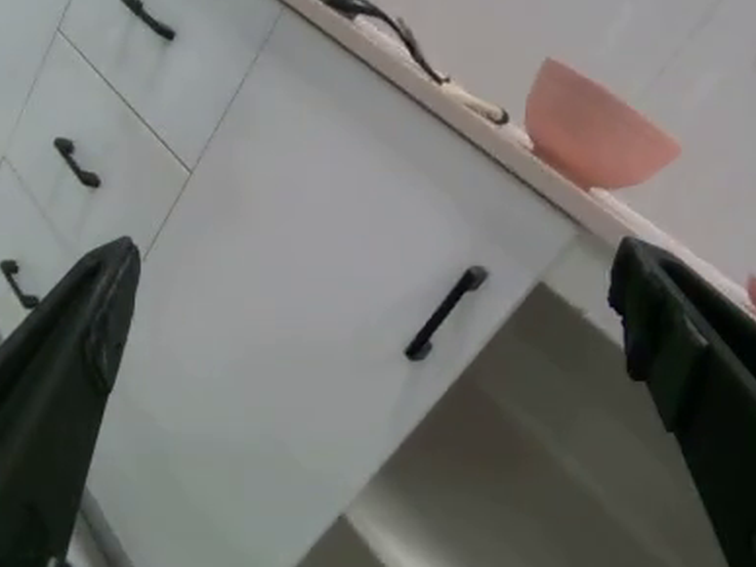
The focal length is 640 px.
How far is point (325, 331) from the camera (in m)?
0.63
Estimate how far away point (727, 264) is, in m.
0.92
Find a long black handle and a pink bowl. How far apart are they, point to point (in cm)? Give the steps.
Long black handle: pixel (475, 276), depth ~ 52.4 cm
Pink bowl: pixel (600, 143), depth ~ 51.9 cm
Offset in the image plane ~ 14.9 cm
Depth offset = 52.4 - 51.9 = 0.5 cm
Total distance = sqrt(offset in the image plane**2 + depth offset**2) = sqrt(14.9**2 + 0.5**2) = 14.9 cm
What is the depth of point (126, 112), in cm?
81.8
